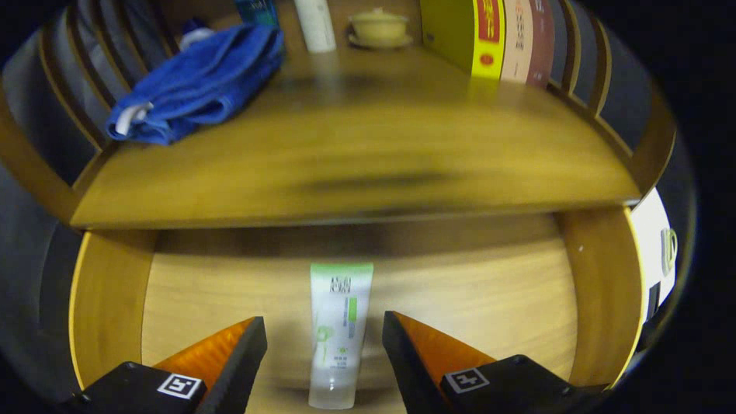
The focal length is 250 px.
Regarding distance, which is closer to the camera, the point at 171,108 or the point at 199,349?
the point at 199,349

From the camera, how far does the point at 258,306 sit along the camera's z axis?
209mm

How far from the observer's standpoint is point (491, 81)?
0.735 feet

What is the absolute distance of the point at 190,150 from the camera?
166mm

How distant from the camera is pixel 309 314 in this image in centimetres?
20.7

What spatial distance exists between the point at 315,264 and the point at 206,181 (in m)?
0.14

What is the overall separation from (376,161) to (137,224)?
0.565 feet

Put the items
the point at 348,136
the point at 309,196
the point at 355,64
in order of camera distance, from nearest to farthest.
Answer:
the point at 309,196
the point at 348,136
the point at 355,64

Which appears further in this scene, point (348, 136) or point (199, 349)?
point (348, 136)

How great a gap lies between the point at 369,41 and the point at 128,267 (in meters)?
0.44

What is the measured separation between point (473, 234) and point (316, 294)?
17.1 cm

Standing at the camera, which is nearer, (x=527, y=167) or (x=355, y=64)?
(x=527, y=167)

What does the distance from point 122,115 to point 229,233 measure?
0.654 feet

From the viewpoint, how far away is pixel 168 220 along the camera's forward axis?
0.12m

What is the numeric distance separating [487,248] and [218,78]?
1.019ft

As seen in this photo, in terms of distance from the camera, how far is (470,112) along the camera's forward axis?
17.9 centimetres

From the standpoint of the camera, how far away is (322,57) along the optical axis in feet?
0.95

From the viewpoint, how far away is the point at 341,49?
1.019ft

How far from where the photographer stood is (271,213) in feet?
0.41

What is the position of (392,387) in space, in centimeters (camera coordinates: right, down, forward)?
(3.1, 17.7, 16.7)

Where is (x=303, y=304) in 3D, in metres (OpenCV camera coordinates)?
(-0.057, 0.103, 0.213)

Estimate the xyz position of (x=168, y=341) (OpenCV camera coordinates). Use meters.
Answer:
(-0.209, 0.168, 0.174)

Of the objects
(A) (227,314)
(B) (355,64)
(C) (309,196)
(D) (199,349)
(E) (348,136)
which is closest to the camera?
(D) (199,349)
